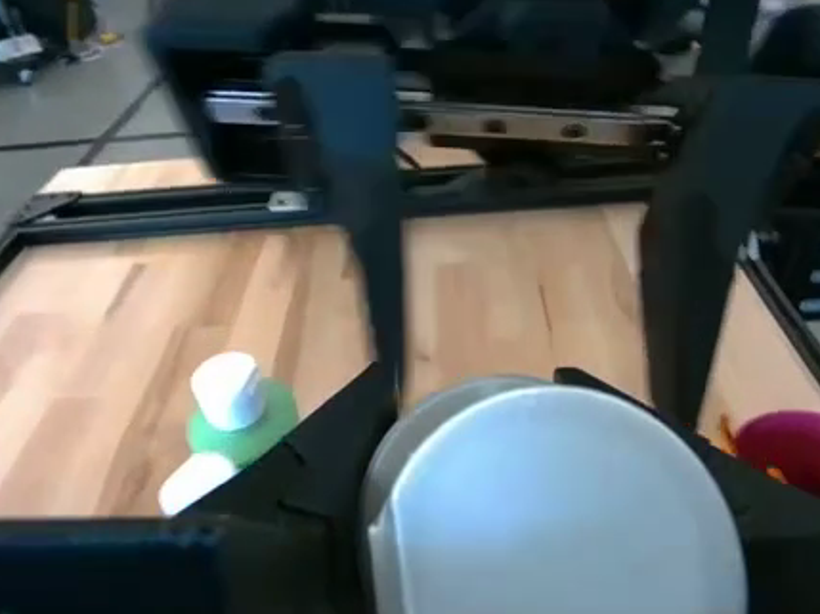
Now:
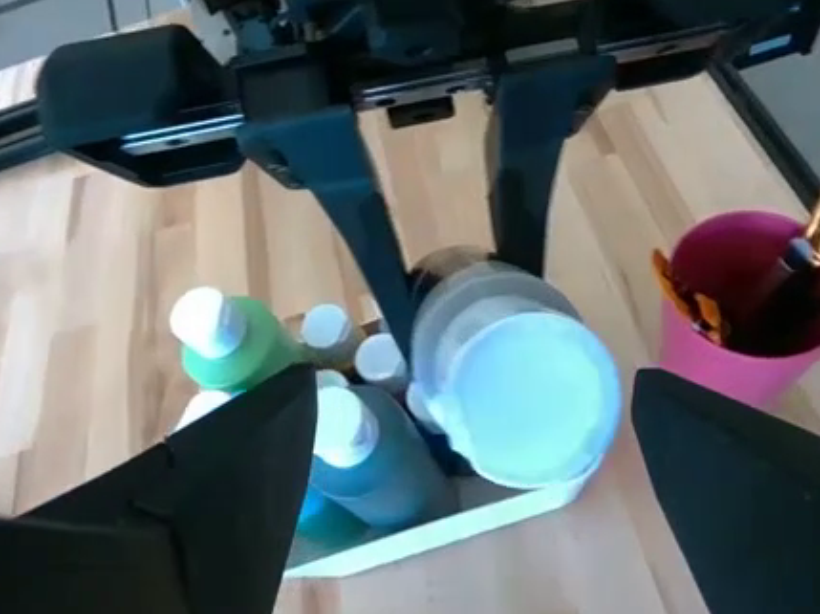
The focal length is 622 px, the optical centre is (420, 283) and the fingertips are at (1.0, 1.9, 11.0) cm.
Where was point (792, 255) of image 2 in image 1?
out of view
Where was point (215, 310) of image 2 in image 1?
[243, 376]
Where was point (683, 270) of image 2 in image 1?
[746, 453]
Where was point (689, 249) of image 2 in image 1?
[752, 436]
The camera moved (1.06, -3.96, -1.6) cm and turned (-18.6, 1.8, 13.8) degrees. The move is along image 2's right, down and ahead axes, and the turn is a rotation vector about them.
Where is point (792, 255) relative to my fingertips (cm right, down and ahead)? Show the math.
Same point in image 1: out of view, so can't triangulate
Depth by eye ≈ 27.9 cm
Right of the camera ≈ 16.9 cm
Down from the camera ≈ -1.3 cm
Offset = (right, down, depth) − fingertips = (16.9, -1.3, 27.9) − (1.0, 1.9, 11.0) = (15.9, -3.2, 16.9) cm
If I closed now, would that point be between the fingertips? no
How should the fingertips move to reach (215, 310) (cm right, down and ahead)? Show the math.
Same point in image 1: (243, 376)
Lens distortion: small
With the camera's turn undone = (243, 376) rotated by (18.6, -1.8, -13.8) degrees = (226, 217)
Shift in y = 217 − 310 = -93 px
Pixels from centre = 217 − 283 = -66 px
Depth = (focal length × move down − pixels from centre × move ahead) ÷ shift = (622 × (-3.96) − (-66) × (-1.6)) ÷ (-93) = (-2463.12 − 105.6) ÷ (-93) = -2568.72 ÷ (-93) = 27.6 cm
Right of the camera = (x − centre x) × depth ÷ focal length = (215 − 420) × 27.6 ÷ 622 = -9.1 cm
Down from the camera = (y − centre y) × depth ÷ focal length = (310 − 283) × 27.6 ÷ 622 = 1.2 cm
Offset = (right, down, depth) − fingertips = (-9.1, 1.2, 27.6) − (1.0, 1.9, 11.0) = (-10.1, -0.7, 16.6) cm
If I closed now, would that point be between the fingertips? no
